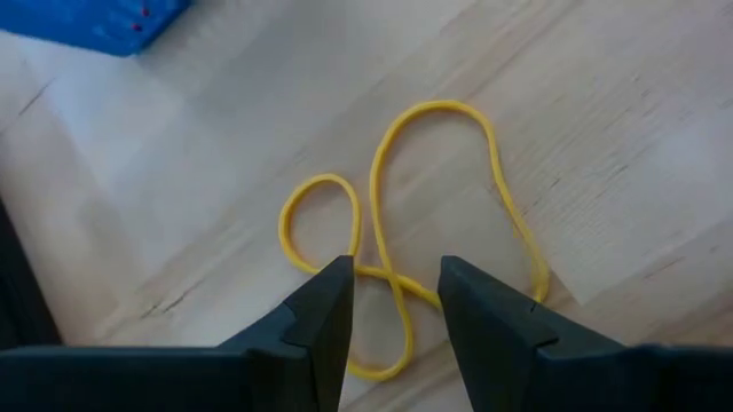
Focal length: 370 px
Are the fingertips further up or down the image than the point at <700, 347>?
Up.
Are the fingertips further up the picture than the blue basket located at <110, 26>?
No.
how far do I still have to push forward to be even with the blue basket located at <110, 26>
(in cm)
Approx. 4.7 cm.
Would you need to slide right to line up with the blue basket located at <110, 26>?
No.
